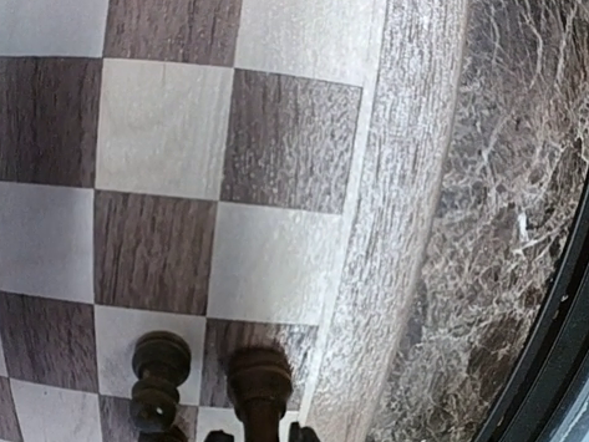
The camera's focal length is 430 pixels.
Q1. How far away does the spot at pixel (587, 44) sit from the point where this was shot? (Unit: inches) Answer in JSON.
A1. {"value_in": 4.9}

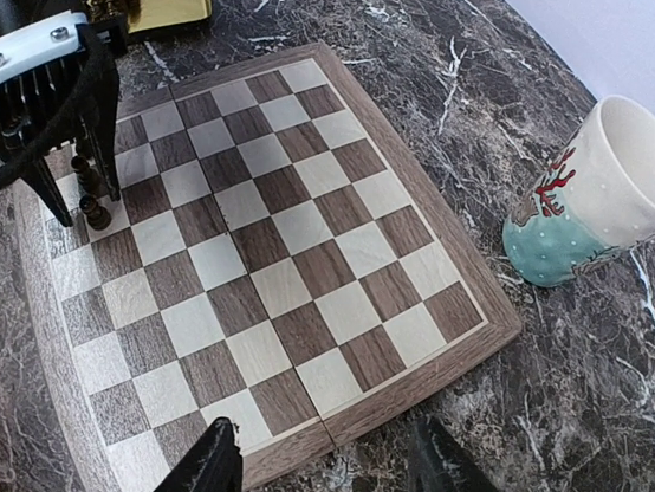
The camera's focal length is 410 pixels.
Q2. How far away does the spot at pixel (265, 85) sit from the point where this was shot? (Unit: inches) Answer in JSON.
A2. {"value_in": 11.9}

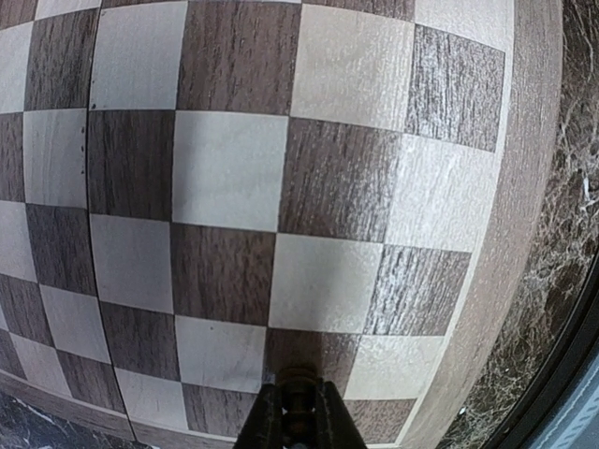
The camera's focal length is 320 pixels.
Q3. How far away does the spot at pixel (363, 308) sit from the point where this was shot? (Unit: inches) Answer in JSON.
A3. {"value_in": 3.7}

